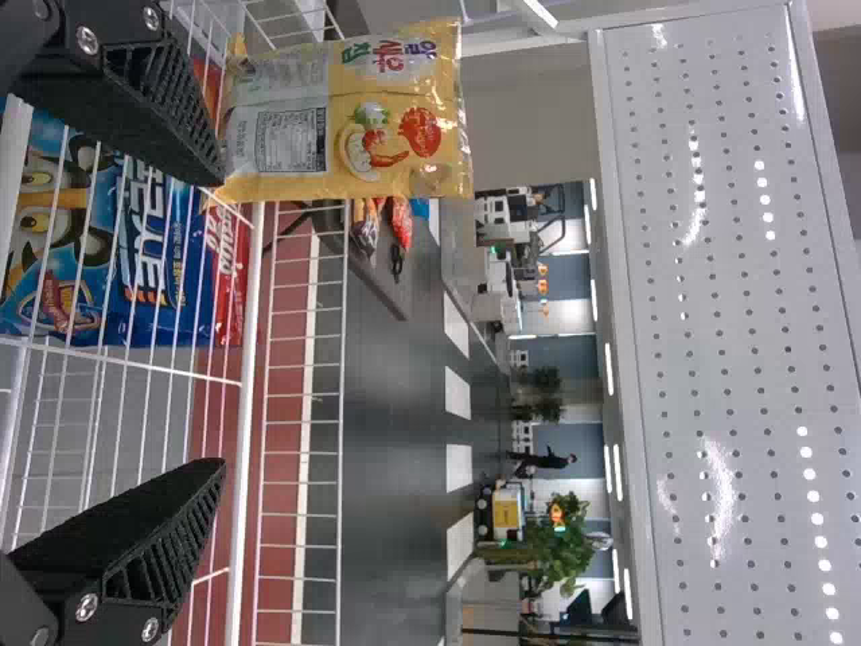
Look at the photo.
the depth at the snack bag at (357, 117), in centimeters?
about 44.7 cm

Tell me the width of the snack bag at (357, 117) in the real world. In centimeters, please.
about 14.3 cm

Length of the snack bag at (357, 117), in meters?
about 0.212 m

